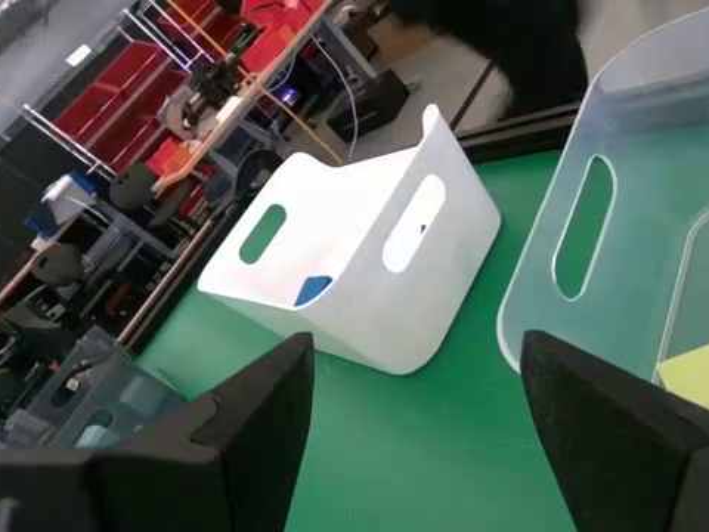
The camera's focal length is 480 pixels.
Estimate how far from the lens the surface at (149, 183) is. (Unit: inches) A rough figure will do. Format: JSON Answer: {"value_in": 133}
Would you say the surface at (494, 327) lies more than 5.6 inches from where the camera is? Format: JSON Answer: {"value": true}
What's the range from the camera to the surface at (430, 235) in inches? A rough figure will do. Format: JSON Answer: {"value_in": 10}
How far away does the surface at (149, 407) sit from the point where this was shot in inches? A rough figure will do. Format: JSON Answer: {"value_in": 16}
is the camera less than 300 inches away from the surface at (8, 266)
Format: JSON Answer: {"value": true}
